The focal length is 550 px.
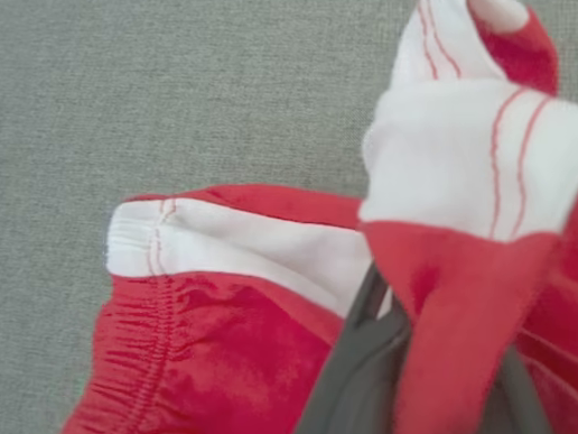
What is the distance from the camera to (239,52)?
0.244 m

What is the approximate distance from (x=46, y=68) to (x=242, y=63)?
9.5cm

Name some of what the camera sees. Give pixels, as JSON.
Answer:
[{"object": "garment", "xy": [198, 348]}]

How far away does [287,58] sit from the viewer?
9.23 inches

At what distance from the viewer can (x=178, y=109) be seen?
0.245 m

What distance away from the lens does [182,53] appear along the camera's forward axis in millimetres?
255

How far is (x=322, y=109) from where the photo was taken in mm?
221

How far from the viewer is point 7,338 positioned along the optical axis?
243 millimetres

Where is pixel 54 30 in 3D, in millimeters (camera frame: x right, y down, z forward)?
(-106, -87, 288)

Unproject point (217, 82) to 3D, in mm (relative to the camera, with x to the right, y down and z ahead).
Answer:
(-28, -56, 242)

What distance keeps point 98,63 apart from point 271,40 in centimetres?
8.0

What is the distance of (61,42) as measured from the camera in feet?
0.930

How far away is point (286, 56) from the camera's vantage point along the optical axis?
23.5 centimetres
